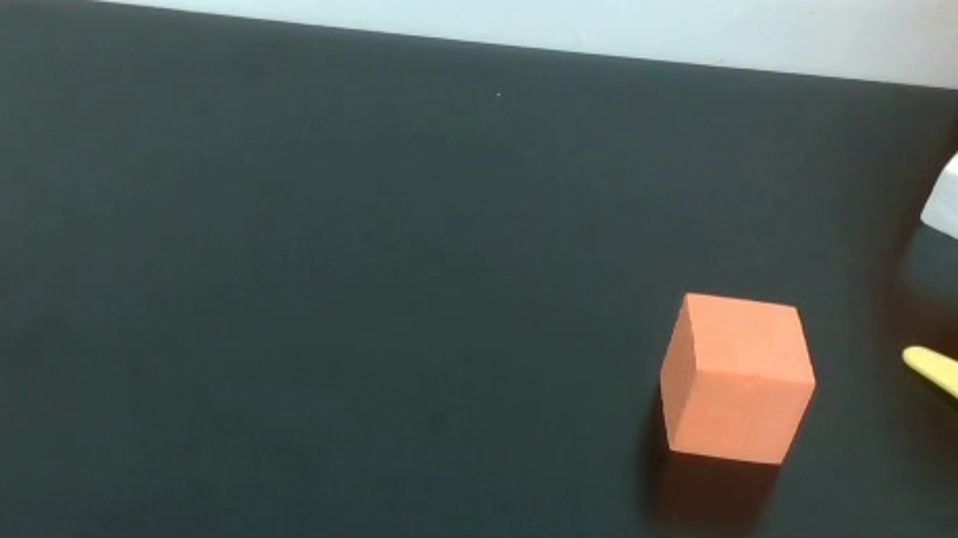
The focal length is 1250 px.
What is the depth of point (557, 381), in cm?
42.7
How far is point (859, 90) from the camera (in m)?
0.612
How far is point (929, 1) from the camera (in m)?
0.600
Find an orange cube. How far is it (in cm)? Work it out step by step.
Pixel: (734, 379)
Edge pixels: (727, 458), (748, 302)
Apparent size = √((748 − 727)² + (458 − 302)²) = 157 px
Physical size ≈ 5.1 cm
Depth = focal length × physical size ÷ apparent size = 1250 × 5.1 ÷ 157 = 40.6 cm
